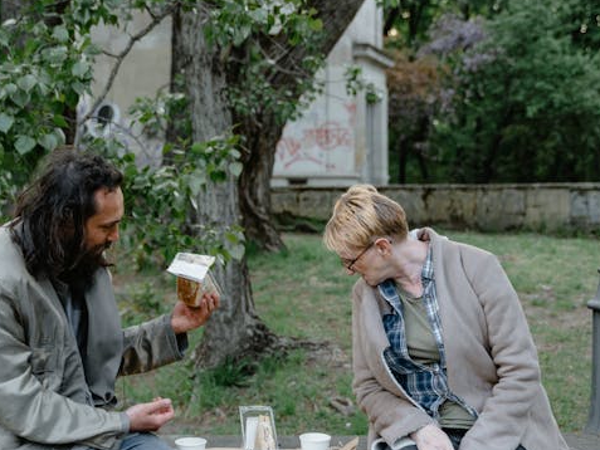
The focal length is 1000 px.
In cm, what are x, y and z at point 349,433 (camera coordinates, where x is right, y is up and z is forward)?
(29, -124, 596)

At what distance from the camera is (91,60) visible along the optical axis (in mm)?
4608

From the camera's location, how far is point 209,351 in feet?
22.3

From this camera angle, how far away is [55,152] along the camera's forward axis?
3245 millimetres

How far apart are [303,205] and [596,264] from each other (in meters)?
5.29

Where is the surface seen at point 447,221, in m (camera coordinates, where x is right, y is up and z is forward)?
(2.09, 0.04, 14.31)

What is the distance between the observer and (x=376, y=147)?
20736 mm

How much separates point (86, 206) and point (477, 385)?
1426 millimetres

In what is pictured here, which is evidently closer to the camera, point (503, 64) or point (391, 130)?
point (503, 64)

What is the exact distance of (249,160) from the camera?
10.5 meters

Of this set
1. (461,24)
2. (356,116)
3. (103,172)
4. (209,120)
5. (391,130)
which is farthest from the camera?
(391,130)

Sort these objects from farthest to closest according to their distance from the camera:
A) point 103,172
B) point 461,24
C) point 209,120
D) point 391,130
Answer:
point 391,130, point 461,24, point 209,120, point 103,172

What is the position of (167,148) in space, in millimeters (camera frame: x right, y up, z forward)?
(-636, 366, 4814)

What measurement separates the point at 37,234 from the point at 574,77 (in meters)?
19.2

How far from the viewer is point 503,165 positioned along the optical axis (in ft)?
79.4

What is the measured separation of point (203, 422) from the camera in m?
6.31

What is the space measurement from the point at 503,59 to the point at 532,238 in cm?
975

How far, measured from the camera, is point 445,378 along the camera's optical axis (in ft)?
11.2

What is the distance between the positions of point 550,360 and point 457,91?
1694 cm

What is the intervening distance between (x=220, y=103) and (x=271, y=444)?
3.24 metres

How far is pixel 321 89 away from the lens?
9042 millimetres

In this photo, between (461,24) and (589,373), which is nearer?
(589,373)

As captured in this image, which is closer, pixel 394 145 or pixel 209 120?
pixel 209 120
